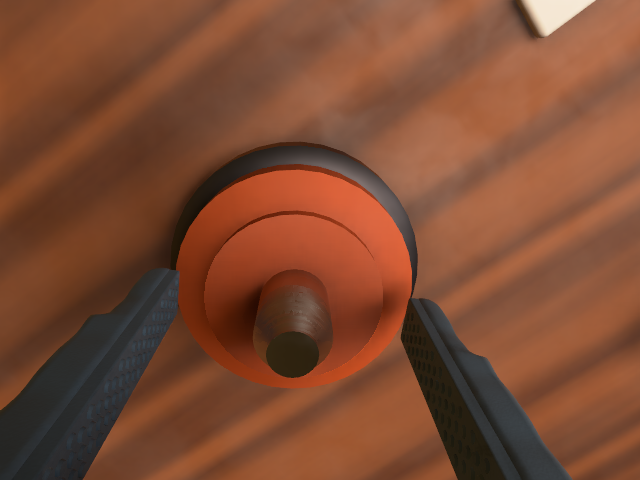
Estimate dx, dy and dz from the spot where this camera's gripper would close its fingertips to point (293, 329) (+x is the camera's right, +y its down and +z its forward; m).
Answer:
(0.002, 0.003, -0.028)

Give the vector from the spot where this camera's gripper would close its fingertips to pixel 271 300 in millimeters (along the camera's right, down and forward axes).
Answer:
(-6, -4, -15)

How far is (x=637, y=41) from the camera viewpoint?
0.650 ft

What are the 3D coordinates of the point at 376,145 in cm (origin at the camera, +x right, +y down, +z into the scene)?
(2.5, -4.2, 20.7)

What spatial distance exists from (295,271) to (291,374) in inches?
1.61

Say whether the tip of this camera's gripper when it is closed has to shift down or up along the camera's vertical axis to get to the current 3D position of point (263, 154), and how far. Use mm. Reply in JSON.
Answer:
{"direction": "up", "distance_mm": 58}

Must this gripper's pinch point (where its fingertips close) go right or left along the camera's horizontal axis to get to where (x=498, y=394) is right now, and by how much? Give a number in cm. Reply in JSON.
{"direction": "right", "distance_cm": 5.3}

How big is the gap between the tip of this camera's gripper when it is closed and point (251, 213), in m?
0.037

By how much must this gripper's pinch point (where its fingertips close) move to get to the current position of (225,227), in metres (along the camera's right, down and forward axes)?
(-0.026, -0.028, 0.008)

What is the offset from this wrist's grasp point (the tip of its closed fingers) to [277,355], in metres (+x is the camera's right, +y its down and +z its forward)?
(-0.003, 0.011, -0.027)

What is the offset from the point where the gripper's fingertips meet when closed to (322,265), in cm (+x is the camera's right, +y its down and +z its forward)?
(1.0, -1.4, 0.6)

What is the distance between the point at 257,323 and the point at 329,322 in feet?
0.075

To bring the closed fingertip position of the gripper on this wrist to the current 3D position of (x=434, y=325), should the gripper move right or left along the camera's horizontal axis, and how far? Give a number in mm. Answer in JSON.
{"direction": "right", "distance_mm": 46}

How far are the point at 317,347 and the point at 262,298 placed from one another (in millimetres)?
32

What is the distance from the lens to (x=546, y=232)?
0.223 metres

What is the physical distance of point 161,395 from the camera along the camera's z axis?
0.794 ft

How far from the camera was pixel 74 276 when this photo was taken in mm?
220

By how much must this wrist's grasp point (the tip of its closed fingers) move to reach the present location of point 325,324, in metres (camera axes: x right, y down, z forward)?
(0.011, 0.003, -0.020)

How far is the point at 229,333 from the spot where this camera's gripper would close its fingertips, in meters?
0.031

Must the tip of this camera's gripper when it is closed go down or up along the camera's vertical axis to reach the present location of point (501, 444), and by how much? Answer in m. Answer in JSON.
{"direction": "down", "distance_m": 0.019}
